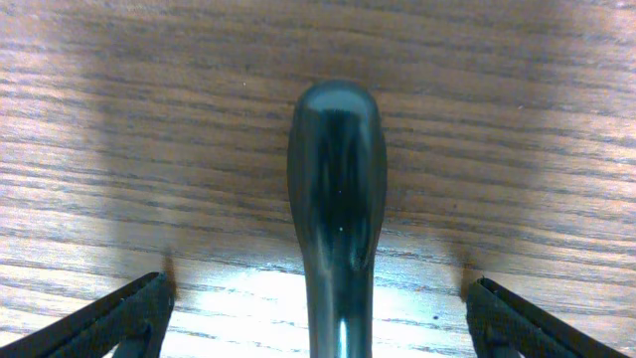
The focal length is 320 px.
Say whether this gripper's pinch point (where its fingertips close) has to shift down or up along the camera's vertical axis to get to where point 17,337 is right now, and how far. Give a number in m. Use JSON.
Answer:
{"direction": "down", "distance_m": 0.018}

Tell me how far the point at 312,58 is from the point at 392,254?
0.194ft

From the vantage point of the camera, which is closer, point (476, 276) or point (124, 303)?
point (124, 303)

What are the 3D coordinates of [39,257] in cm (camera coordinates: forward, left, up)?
(9.7, 8.5, -2.3)

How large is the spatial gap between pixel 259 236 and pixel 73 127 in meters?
0.059

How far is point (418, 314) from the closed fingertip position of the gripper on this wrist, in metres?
0.033

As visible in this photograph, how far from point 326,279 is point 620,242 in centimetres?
8.9

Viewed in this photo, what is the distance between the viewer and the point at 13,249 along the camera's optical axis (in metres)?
0.096

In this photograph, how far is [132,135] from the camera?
87 millimetres

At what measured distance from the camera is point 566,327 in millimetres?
65

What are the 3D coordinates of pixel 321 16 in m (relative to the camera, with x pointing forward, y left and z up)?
(0.079, 0.000, 0.040)

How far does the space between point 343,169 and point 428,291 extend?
2.20 inches

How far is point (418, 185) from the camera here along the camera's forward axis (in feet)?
0.295

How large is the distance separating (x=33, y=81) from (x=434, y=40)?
10.4 cm

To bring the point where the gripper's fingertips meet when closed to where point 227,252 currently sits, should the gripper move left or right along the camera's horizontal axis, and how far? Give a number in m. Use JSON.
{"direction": "left", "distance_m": 0.027}

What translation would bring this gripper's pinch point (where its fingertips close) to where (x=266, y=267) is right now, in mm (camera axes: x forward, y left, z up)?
(2, 15, 8)

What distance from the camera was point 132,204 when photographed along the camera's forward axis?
0.092 m

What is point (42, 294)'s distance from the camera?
0.328 feet

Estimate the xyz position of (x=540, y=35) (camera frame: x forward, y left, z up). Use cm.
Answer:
(8.0, -5.5, 3.6)

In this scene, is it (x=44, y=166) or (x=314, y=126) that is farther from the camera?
(x=44, y=166)

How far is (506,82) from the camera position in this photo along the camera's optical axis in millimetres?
83

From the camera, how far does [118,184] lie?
0.091 metres

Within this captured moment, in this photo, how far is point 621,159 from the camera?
8.8 centimetres

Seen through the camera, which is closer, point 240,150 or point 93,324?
point 93,324

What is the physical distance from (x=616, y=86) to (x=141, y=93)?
12.4 cm
